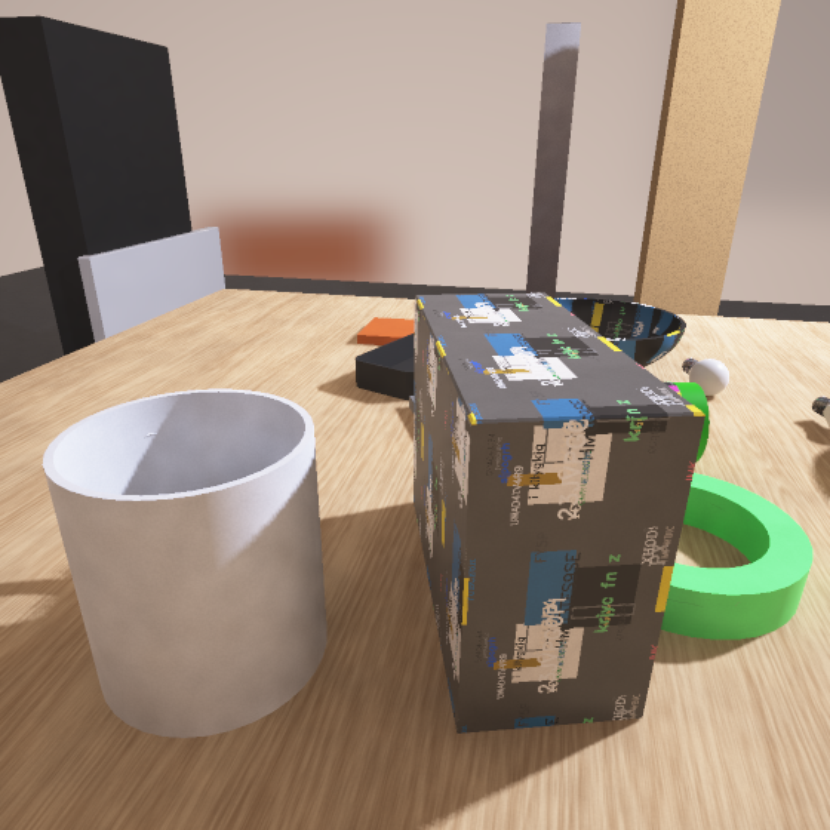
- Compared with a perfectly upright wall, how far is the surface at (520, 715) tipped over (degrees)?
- 0°.
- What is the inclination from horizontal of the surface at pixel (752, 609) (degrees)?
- 90°.
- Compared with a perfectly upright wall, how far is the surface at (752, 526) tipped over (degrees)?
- 1°.
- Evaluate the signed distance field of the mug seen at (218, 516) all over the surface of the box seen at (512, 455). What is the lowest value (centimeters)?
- 4.8 cm.
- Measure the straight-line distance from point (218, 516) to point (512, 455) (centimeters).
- 9.1 cm.
